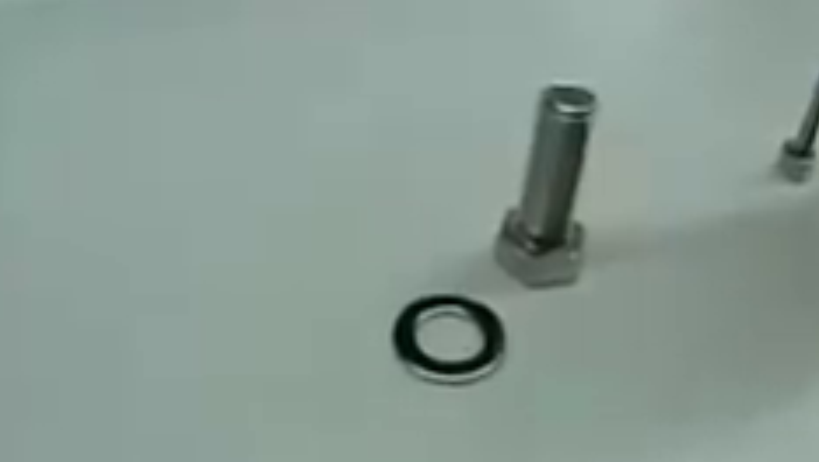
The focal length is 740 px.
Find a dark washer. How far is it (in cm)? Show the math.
Position in the image: (449, 337)
Edge pixels: (393, 339), (505, 339)
Size in pixels = 505 - 393 = 112 px
Real size ≈ 3.6 cm
Depth = focal length · real size / size in pixels = 740 · 3.6 / 112 = 23.8 cm
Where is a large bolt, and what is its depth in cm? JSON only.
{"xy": [551, 183], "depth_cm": 23.9}
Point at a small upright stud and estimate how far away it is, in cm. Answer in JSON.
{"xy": [817, 117], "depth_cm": 31.2}
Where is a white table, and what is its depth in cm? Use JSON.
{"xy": [110, 127], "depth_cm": 30.7}
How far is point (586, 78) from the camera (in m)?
0.379
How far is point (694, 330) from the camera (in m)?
0.252
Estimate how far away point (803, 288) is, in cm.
27.5
